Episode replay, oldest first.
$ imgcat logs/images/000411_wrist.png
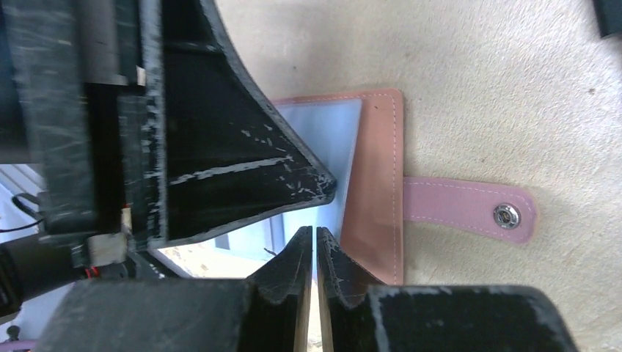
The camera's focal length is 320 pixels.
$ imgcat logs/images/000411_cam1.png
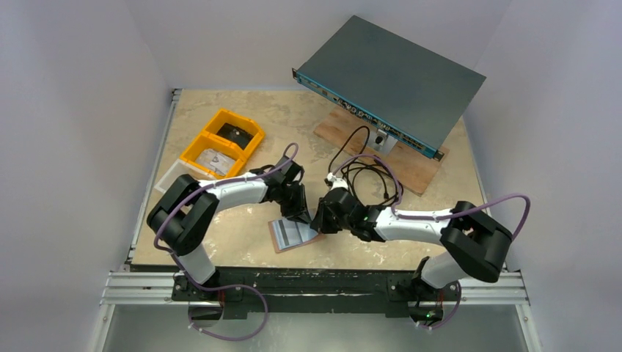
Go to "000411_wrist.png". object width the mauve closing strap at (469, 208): 0.9 inches
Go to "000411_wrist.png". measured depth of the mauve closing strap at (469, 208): 5.5 inches
